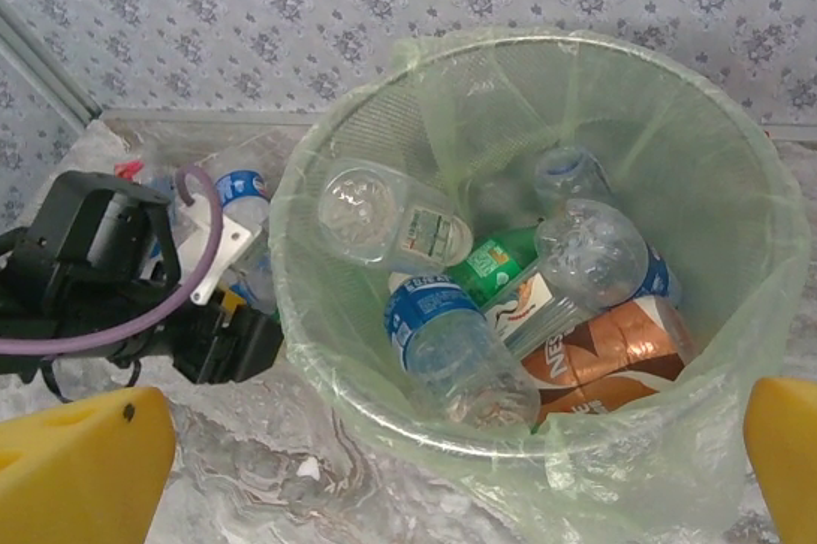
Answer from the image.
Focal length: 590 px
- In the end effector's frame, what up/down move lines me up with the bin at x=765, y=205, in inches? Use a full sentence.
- The gripper's vertical error to the bin at x=765, y=205, expressed in its own frame, is 2.0 inches down.
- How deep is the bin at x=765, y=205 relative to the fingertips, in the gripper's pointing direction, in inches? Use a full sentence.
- Along the tool axis, the bin at x=765, y=205 sits beyond the tool tip by 6.9 inches.
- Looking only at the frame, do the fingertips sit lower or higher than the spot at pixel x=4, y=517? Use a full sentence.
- In the frame, the fingertips appear higher than the spot at pixel x=4, y=517.
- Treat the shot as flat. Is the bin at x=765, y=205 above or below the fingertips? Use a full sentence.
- In the shot, the bin at x=765, y=205 is above the fingertips.
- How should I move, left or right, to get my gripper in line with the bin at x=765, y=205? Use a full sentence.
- With the gripper as reference, the bin at x=765, y=205 sits to the right.
